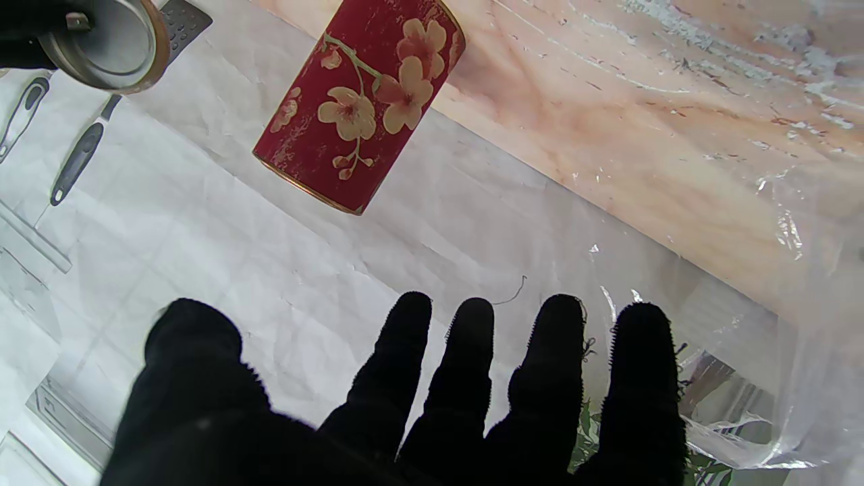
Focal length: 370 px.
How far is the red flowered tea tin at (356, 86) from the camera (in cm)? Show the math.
True size ≈ 9.1 cm
Edges: (309, 57), (417, 124)
Apparent size = sqrt((417 - 309)^2 + (124 - 57)^2) = 127 px
Distance from the camera = focal length * true size / apparent size = 370 * 9.1 / 127 = 26.5 cm
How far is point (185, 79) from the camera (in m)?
0.54
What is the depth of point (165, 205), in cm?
52.6
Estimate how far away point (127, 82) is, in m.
0.32
